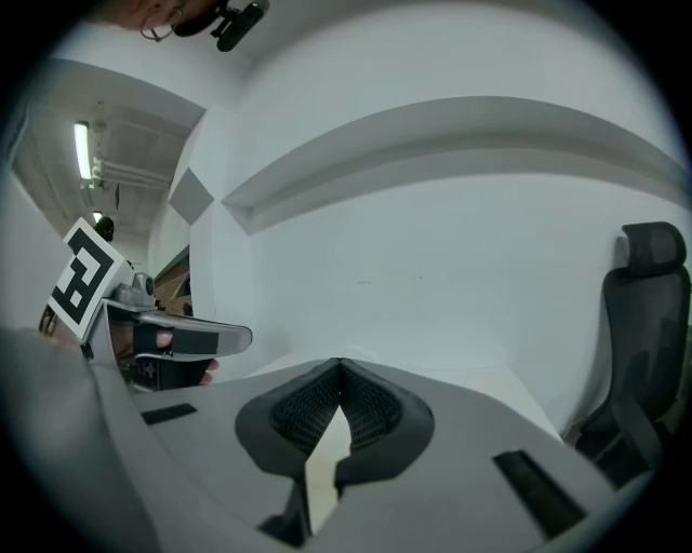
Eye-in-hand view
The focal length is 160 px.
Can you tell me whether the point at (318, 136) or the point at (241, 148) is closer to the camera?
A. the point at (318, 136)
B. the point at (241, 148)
A. the point at (318, 136)

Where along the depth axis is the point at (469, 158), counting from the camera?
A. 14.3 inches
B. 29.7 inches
A. 14.3 inches

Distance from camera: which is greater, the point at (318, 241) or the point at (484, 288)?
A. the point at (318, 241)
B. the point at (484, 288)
A. the point at (318, 241)

